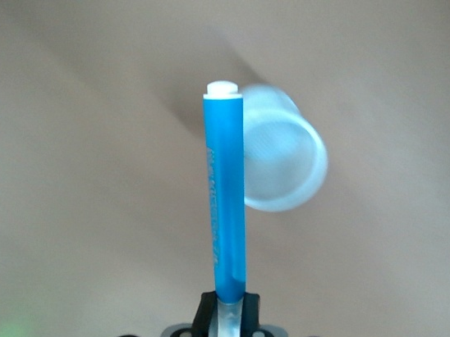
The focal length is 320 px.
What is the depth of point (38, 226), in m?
0.396
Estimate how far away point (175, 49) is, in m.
0.300
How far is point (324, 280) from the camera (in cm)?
48.0
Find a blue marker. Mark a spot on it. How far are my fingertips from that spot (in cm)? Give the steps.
Where the fingertips would meet: pixel (232, 313), depth ≈ 16.4 cm
Blue marker: pixel (227, 204), depth ≈ 12.8 cm
Forward = object depth - fingertip depth = 12.8 - 16.4 = -3.6 cm
Right of the fingertips ≈ 0.0 cm
Down from the fingertips ≈ -5.7 cm
Total distance = √(forward² + right² + down²) = √((-3.6)² + 0.0² + (-5.7)²) = 6.7 cm
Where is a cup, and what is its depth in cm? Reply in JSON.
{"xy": [284, 161], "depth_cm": 33.8}
